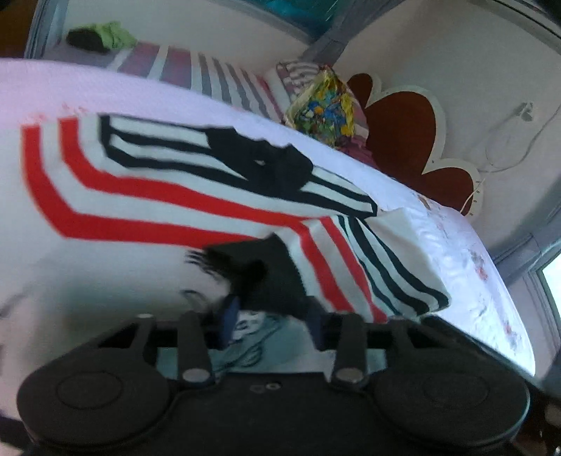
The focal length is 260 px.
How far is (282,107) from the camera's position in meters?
1.29

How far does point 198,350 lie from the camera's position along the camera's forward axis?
2.86 inches

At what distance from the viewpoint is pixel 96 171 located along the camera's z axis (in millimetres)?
154

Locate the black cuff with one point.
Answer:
[259, 267]

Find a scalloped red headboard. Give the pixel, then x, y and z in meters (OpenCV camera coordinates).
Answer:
(414,140), at (0.857, -0.589, 1.363)

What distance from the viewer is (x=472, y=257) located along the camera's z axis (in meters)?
0.66

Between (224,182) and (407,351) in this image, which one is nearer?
(407,351)

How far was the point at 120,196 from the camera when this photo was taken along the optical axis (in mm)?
156

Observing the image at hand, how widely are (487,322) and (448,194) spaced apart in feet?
3.05

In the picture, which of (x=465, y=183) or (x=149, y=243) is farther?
(x=465, y=183)

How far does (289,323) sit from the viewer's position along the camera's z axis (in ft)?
0.55

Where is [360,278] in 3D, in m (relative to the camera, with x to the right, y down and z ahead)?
(0.084, 0.041, 0.242)

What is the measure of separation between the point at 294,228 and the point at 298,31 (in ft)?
6.38

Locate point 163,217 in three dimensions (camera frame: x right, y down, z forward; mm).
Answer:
(-77, -13, 167)

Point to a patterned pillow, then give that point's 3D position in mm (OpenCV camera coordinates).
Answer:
(324, 109), at (252, -642, 1189)

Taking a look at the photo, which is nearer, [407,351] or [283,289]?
[407,351]

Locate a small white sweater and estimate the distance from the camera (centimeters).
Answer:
[147,196], 17.0 centimeters

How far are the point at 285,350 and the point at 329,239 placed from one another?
12.7 cm

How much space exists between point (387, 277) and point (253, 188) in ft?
0.56

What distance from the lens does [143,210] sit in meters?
0.16

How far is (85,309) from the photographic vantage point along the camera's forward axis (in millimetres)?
104
